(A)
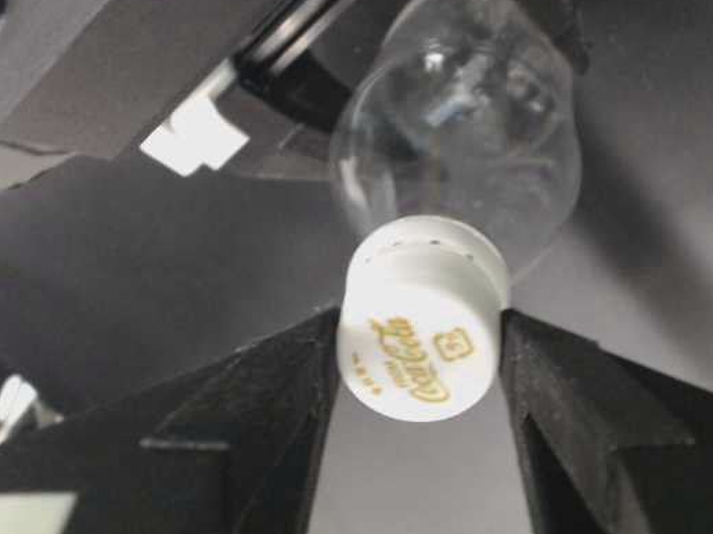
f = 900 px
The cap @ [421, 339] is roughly 1.1 inches across.
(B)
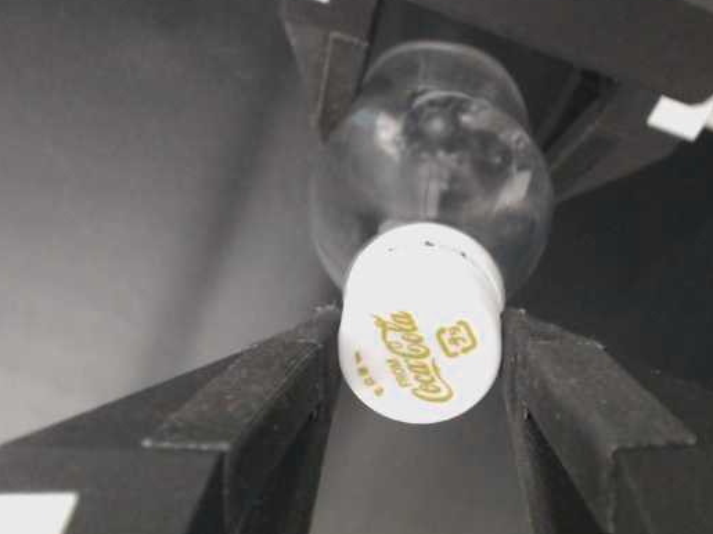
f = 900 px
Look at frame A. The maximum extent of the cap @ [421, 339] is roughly 1.5 inches.
